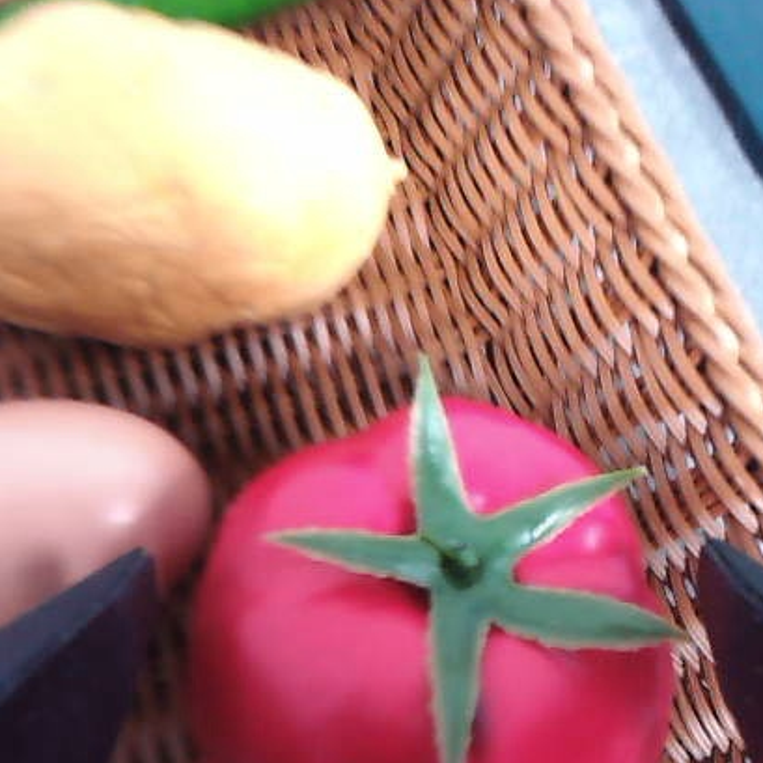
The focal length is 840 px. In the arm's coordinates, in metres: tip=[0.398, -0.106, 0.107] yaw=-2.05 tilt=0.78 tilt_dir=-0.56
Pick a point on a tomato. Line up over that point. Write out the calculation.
Tomato: pixel (431, 659)
Where the gripper would land: (436, 568)
Offset right in the image: about -0.001 m
Offset up in the image: about -0.013 m
Image right, in the arm's axes = (cos(yaw), sin(yaw)) = (cos(-2.05), sin(-2.05)) = (-0.461, -0.887)
Image up, in the arm's axes = (-sin(yaw), cos(yaw)) = (0.887, -0.461)
Move = offset right * image right + offset up * image up = -0.001 * (-0.461, -0.887) + (-0.013) * (0.887, -0.461) = (-0.011, 0.007) m
Target = tip + move = (0.398, -0.106) + (-0.011, 0.007) = (0.387, -0.099) m
Length of the move = sqrt((-0.011)^2 + 0.007^2) = 0.013 m
Already lined up (within 0.02 m)? 0.013 < 0.02, so yes
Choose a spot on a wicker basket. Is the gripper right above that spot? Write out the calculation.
Wicker basket: pixel (622, 273)
Where the gripper would land: (436, 568)
Offset right in the image: about 0.039 m
Offset up in the image: about 0.063 m
Image right, in the arm's axes = (cos(yaw), sin(yaw)) = (cos(-2.05), sin(-2.05)) = (-0.461, -0.887)
Image up, in the arm's axes = (-sin(yaw), cos(yaw)) = (0.887, -0.461)
Move = offset right * image right + offset up * image up = 0.039 * (-0.461, -0.887) + 0.063 * (0.887, -0.461) = (0.038, -0.064) m
Target = tip + move = (0.398, -0.106) + (0.038, -0.064) = (0.436, -0.170) m
Length of the move = sqrt(0.038^2 + (-0.064)^2) = 0.074 m
Lined up (within 0.02 m)? 0.074 >= 0.02, so no
